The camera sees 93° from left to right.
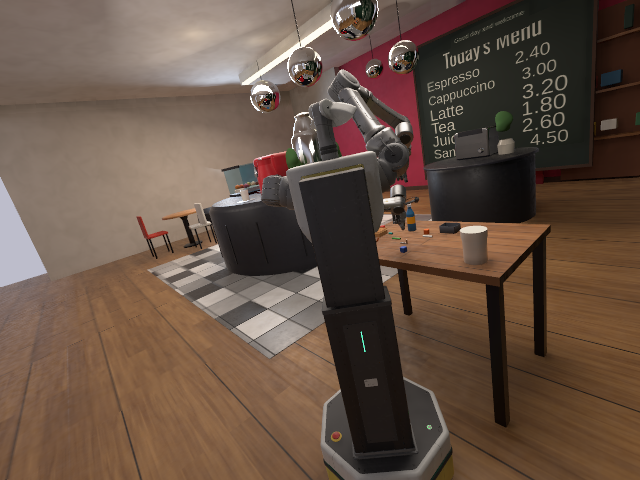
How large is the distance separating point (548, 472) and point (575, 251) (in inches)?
96.93

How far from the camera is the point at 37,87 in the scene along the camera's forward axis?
545.9 cm

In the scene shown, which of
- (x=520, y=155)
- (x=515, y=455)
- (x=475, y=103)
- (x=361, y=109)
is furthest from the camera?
(x=475, y=103)

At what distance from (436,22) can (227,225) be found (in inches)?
238.46

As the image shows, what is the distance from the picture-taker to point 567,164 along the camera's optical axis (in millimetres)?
5152

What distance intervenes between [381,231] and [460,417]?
43.86 inches

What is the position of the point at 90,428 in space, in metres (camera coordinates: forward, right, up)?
(2.022, -1.530, -1.257)

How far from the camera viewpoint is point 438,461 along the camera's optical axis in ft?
3.820

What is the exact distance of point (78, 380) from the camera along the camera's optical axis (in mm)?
2611

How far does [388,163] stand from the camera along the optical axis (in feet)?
3.481

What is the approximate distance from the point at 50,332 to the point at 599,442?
205.17 inches

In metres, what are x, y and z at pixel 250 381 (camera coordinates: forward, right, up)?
(2.134, -0.489, -0.996)

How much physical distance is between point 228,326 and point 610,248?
370.8 centimetres

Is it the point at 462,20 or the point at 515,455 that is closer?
the point at 515,455

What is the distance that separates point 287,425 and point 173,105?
8.448 metres

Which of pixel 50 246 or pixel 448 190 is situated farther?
pixel 50 246

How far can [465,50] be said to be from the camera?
18.683 feet

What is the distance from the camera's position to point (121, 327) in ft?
11.431

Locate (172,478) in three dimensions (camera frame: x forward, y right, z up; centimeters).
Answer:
(155.2, -75.5, -122.0)

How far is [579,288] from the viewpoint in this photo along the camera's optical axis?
2365 mm

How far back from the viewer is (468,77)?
5811mm

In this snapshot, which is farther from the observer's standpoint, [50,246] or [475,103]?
[50,246]

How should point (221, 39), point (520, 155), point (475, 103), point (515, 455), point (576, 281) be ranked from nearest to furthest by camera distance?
1. point (515, 455)
2. point (576, 281)
3. point (520, 155)
4. point (221, 39)
5. point (475, 103)
